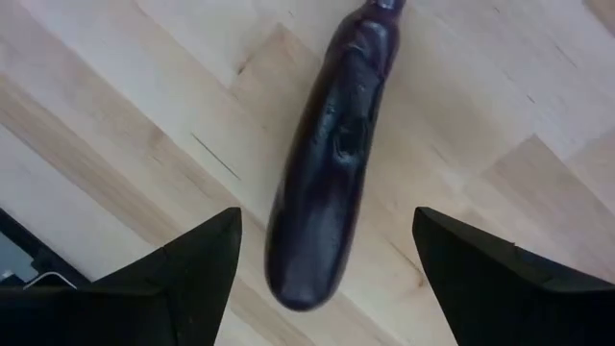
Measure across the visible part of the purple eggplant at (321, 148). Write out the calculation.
True size ≈ 3.3 cm
Edge pixels: (293, 142), (367, 159)
Apparent size = √((367 − 293)² + (159 − 142)²) = 76 px
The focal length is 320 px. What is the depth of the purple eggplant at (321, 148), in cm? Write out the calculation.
Depth = focal length × true size ÷ apparent size = 320 × 3.3 ÷ 76 = 13.9 cm
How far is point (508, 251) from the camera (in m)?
0.072
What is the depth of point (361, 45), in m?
0.124
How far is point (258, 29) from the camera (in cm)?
15.3
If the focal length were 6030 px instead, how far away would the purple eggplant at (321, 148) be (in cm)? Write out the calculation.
Depth = focal length × true size ÷ apparent size = 6030 × 3.3 ÷ 76 = 261.8 cm
